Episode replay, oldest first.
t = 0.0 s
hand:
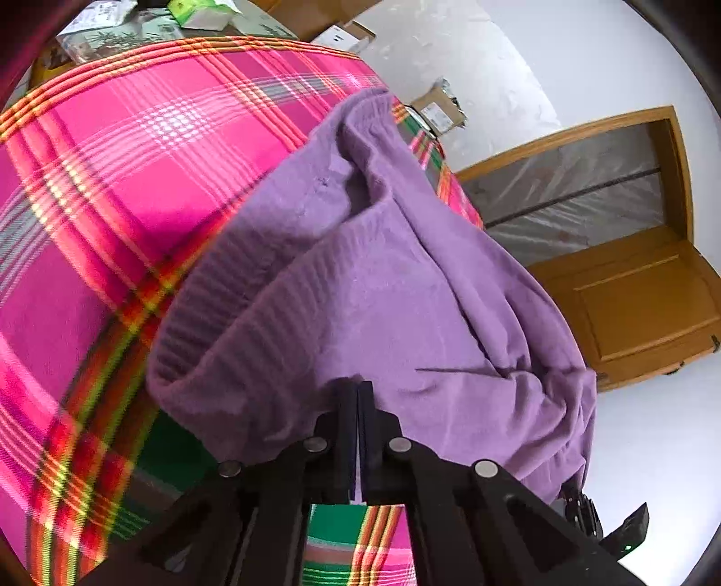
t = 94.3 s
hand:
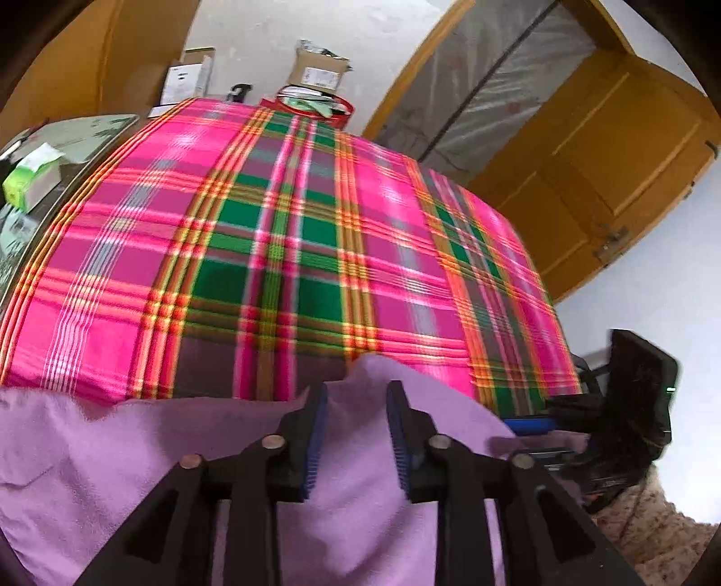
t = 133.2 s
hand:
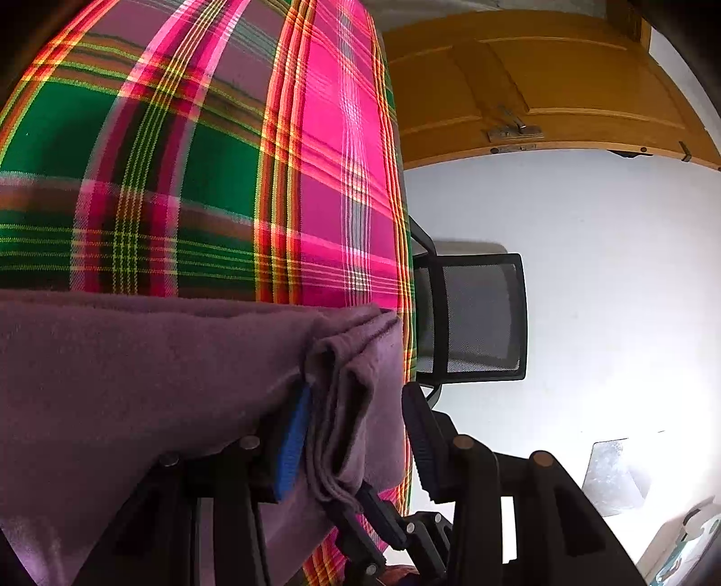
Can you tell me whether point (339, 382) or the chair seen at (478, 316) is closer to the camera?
Point (339, 382)
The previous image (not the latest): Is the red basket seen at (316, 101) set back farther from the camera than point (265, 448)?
Yes
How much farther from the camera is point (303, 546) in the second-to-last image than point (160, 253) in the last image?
3.6 centimetres
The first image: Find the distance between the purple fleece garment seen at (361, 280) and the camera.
14.8 centimetres
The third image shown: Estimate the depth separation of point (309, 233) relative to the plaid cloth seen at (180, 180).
6.5 centimetres
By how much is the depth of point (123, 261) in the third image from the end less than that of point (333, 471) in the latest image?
4.6 centimetres
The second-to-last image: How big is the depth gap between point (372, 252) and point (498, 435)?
8.3 centimetres
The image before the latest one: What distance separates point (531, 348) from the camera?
33.4 centimetres
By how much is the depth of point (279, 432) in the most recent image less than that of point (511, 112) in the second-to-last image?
103.0 centimetres
